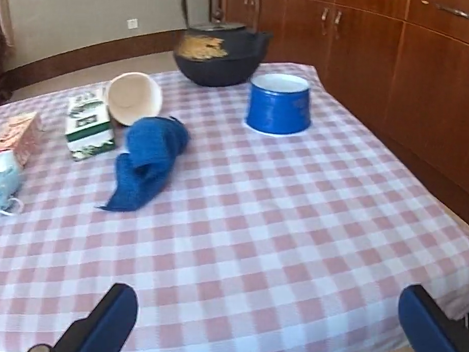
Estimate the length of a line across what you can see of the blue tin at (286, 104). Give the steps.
Real span ≈ 7.1 cm
Edge pixels: (248, 104), (309, 104)
Span in the image = 309 - 248 = 61 px
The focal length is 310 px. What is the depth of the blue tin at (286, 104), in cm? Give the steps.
Distance from the camera = focal length × real span / span in the image = 310 × 7.1 / 61 = 36.1 cm
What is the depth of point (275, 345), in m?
0.174
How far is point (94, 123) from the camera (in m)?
0.297
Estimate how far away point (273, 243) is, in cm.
22.7
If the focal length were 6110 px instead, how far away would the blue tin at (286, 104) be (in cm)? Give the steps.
Distance from the camera = focal length × real span / span in the image = 6110 × 7.1 / 61 = 711.2 cm
